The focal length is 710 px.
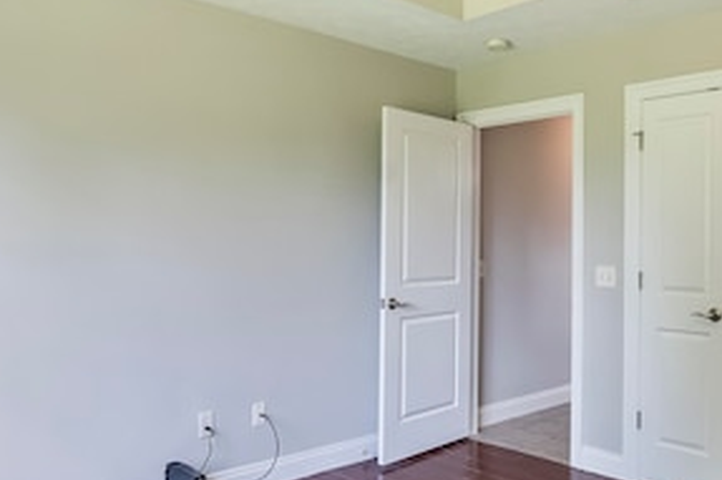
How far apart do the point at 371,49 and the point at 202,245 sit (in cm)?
159

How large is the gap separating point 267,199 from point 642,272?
206 cm

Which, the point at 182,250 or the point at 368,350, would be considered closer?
the point at 182,250

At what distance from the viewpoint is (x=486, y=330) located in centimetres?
505

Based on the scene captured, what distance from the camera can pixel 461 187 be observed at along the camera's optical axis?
455 cm

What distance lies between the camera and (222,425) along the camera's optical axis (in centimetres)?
372

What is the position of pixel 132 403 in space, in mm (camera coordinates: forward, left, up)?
(3434, 1032, -755)

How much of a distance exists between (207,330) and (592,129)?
236cm

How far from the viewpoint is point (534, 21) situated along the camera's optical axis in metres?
3.69

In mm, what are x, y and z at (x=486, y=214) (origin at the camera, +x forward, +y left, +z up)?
(5124, -947, 185)

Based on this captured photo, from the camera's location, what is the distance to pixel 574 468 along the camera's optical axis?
3.98 metres

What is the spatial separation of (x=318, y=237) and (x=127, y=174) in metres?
1.12

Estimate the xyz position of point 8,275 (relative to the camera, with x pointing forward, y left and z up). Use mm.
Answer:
(3114, 1425, -143)

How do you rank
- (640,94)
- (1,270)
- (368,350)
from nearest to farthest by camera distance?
(1,270) < (640,94) < (368,350)

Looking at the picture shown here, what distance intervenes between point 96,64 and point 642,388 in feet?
10.3

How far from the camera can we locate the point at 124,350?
3.41 m

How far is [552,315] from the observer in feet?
18.1

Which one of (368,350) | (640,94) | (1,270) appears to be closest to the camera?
(1,270)

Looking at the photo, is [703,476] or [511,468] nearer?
[703,476]

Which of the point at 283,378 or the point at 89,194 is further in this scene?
the point at 283,378

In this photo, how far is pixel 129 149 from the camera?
341 cm

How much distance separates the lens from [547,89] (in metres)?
4.15

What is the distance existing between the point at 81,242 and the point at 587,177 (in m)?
2.64
